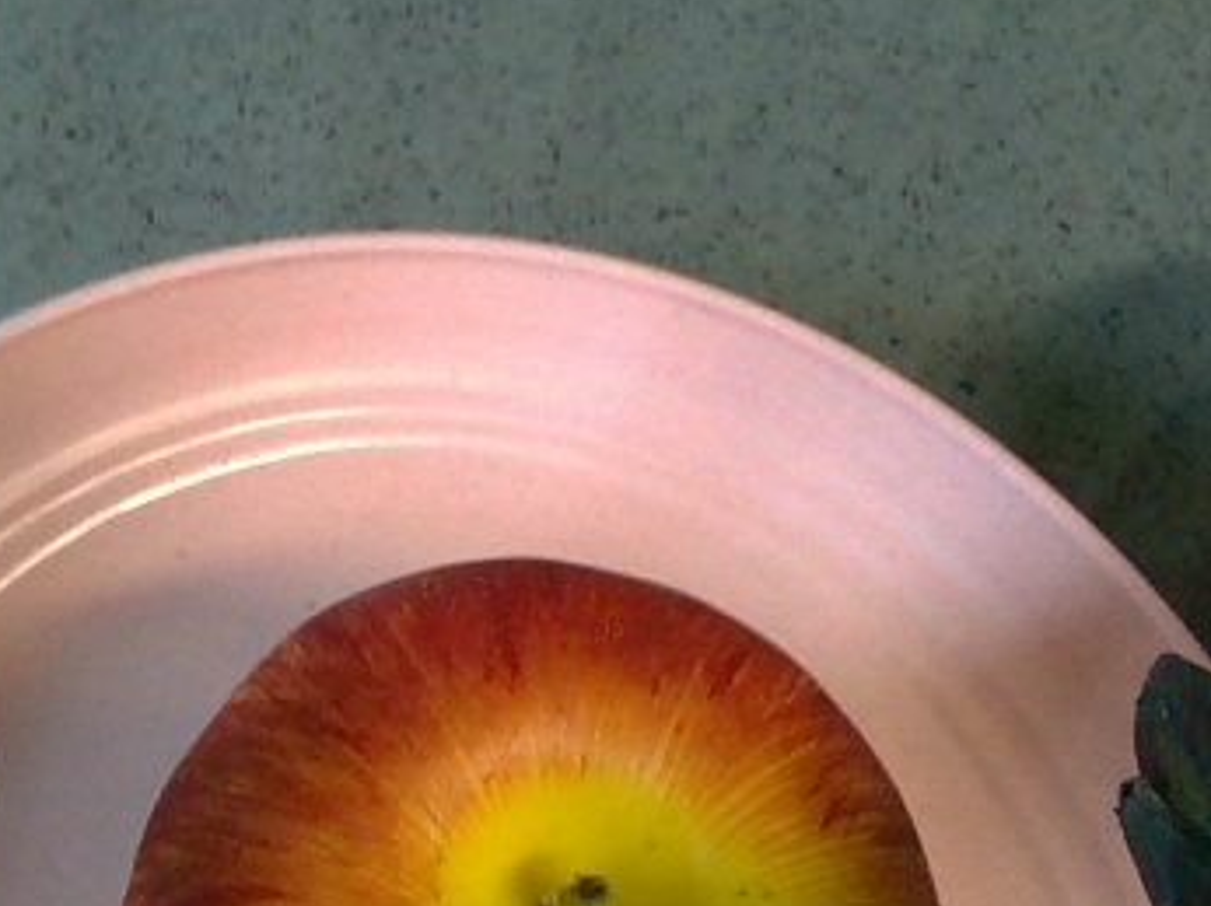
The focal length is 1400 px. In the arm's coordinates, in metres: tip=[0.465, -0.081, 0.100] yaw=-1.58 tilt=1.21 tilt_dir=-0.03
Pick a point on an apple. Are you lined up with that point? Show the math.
Apple: pixel (533, 897)
Going straight down, the gripper lands at: (500, 739)
Offset right in the picture ≈ 0.002 m
Offset up in the picture ≈ -0.011 m
Picture right, in the arm's axes = (cos(yaw), sin(yaw)) = (cos(-1.58), sin(-1.58)) = (-0.009, -1.000)
Picture up, in the arm's axes = (-sin(yaw), cos(yaw)) = (1.000, -0.009)
Move = offset right · picture right + offset up · picture up = 0.002 · (-0.009, -1.000) + (-0.011) · (1.000, -0.009) = (-0.011, -0.002) m
New position = tip + move = (0.465, -0.081) + (-0.011, -0.002) = (0.454, -0.083) m
Length of the move = √((-0.011)² + (-0.002)²) = 0.011 m
Lined up (within 0.02 m)? 0.011 < 0.02, so yes
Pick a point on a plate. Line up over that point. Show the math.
Plate: pixel (92, 505)
Going straight down, the gripper lands at: (500, 739)
Offset right in the picture ≈ -0.045 m
Offset up in the picture ≈ 0.056 m
Picture right, in the arm's axes = (cos(yaw), sin(yaw)) = (cos(-1.58), sin(-1.58)) = (-0.009, -1.000)
Picture up, in the arm's axes = (-sin(yaw), cos(yaw)) = (1.000, -0.009)
Move = offset right · picture right + offset up · picture up = -0.045 · (-0.009, -1.000) + 0.056 · (1.000, -0.009) = (0.056, 0.044) m
New position = tip + move = (0.465, -0.081) + (0.056, 0.044) = (0.521, -0.037) m
Length of the move = √(0.056² + 0.044²) = 0.071 m
Lined up to begin with (within 0.02 m)? 0.071 ≥ 0.02, so no
